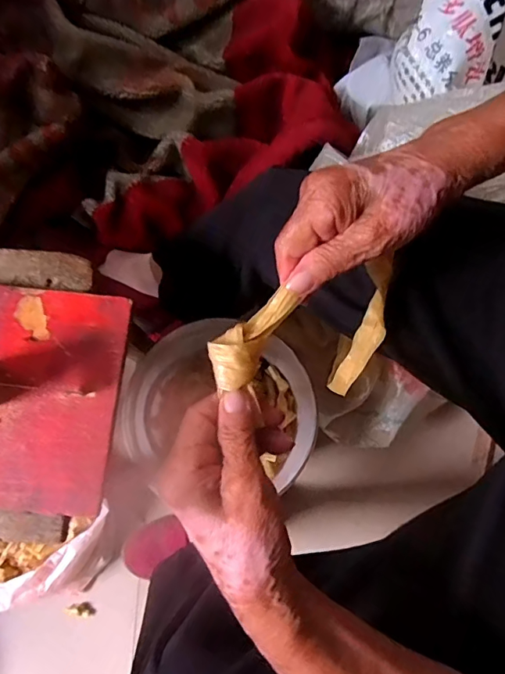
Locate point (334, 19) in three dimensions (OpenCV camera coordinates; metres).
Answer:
(0.147, -0.565, 0.849)

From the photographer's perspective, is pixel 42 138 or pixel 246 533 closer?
pixel 246 533

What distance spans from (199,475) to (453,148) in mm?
228

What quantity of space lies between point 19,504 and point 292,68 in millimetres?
730

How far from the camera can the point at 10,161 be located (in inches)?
27.33

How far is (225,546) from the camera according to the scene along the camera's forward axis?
248 mm

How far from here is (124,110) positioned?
799mm

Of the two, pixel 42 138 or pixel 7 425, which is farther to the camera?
pixel 42 138

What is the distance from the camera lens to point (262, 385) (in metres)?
0.723

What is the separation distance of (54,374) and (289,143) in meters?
0.443

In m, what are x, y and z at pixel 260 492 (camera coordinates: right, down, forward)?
(0.004, 0.081, 0.250)

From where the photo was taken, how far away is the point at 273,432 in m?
0.291

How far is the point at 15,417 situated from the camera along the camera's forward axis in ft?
1.193

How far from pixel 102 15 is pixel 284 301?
0.823 meters

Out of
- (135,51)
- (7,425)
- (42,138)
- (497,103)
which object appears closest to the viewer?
(497,103)

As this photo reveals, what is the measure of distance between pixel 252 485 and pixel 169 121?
2.279 feet

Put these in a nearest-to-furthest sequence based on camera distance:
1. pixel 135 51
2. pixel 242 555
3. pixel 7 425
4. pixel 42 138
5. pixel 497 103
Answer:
pixel 242 555 < pixel 497 103 < pixel 7 425 < pixel 42 138 < pixel 135 51

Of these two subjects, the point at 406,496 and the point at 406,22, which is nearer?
the point at 406,496

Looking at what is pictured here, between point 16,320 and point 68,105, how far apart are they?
1.600 feet

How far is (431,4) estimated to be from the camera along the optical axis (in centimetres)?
56.8

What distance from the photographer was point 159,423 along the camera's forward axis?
69.8 centimetres

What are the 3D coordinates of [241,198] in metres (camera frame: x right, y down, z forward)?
(-0.009, -0.116, 0.400)

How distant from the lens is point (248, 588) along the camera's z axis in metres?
0.246
